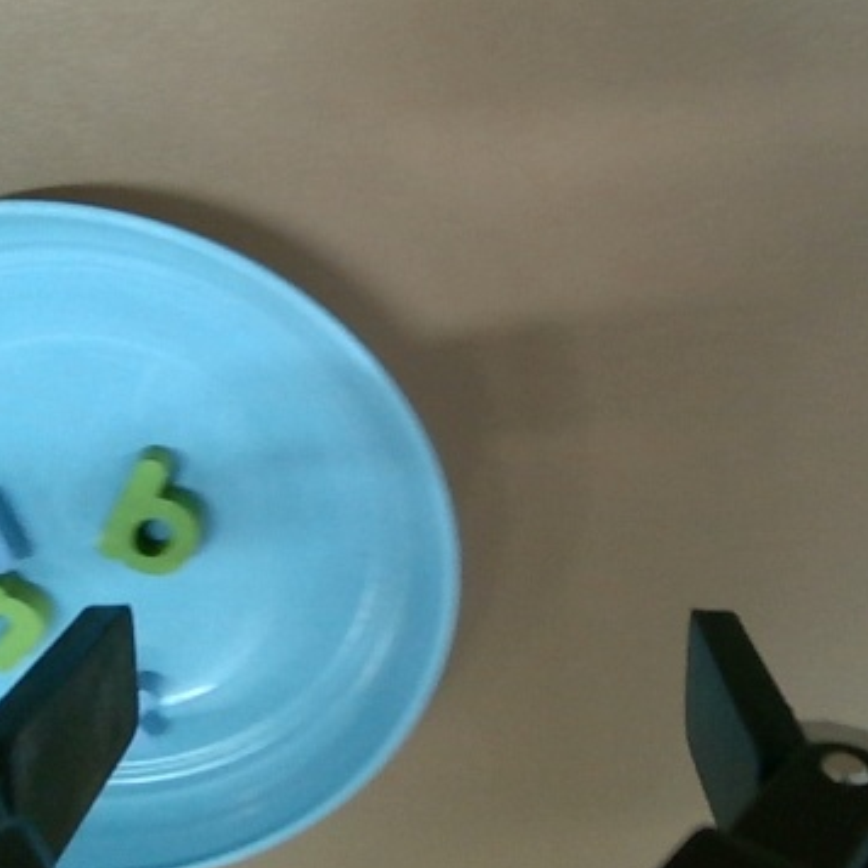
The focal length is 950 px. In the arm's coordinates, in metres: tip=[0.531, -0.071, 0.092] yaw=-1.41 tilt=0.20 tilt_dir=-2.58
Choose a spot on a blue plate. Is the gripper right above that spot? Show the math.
Blue plate: pixel (10, 344)
Where the gripper would land: (403, 466)
Gap right in the picture ≈ -0.099 m
Gap up in the picture ≈ 0.032 m
Picture right, in the arm's axes = (cos(yaw), sin(yaw)) = (cos(-1.41), sin(-1.41)) = (0.160, -0.987)
Picture up, in the arm's axes = (-sin(yaw), cos(yaw)) = (0.987, 0.160)
Move = gap right * picture right + gap up * picture up = -0.099 * (0.160, -0.987) + 0.032 * (0.987, 0.160) = (0.016, 0.103) m
Target = tip + move = (0.531, -0.071) + (0.016, 0.103) = (0.547, 0.032) m
Length of the move = sqrt(0.016^2 + 0.103^2) = 0.104 m
Lined up (within 0.02 m)? 0.104 >= 0.02, so no
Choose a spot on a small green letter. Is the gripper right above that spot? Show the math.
Small green letter: pixel (151, 533)
Where the gripper would land: (403, 466)
Gap right in the picture ≈ -0.070 m
Gap up in the picture ≈ -0.024 m
Picture right, in the arm's axes = (cos(yaw), sin(yaw)) = (cos(-1.41), sin(-1.41)) = (0.160, -0.987)
Picture up, in the arm's axes = (-sin(yaw), cos(yaw)) = (0.987, 0.160)
Move = gap right * picture right + gap up * picture up = -0.070 * (0.160, -0.987) + (-0.024) * (0.987, 0.160) = (-0.035, 0.065) m
Target = tip + move = (0.531, -0.071) + (-0.035, 0.065) = (0.496, -0.006) m
Length of the move = sqrt((-0.035)^2 + 0.065^2) = 0.074 m
Lined up (within 0.02 m)? 0.074 >= 0.02, so no
